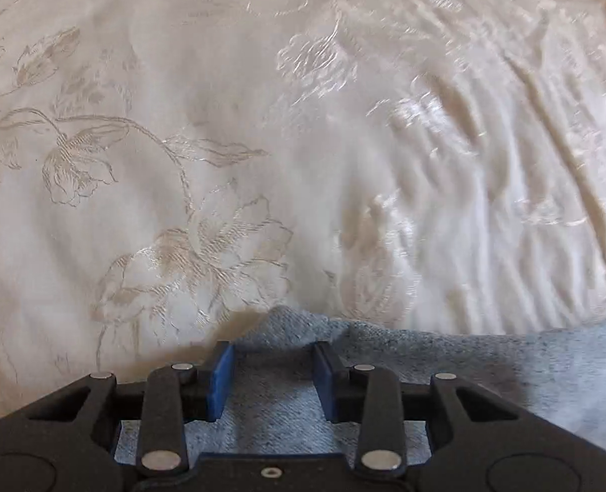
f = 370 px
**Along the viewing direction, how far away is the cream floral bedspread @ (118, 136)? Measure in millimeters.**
187 millimeters

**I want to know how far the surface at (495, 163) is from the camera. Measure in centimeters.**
22.8 centimeters

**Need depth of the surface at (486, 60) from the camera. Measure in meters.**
0.270 meters

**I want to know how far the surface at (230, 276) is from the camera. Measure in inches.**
6.8 inches

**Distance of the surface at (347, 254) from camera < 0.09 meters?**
no

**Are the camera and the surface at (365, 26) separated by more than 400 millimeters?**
no

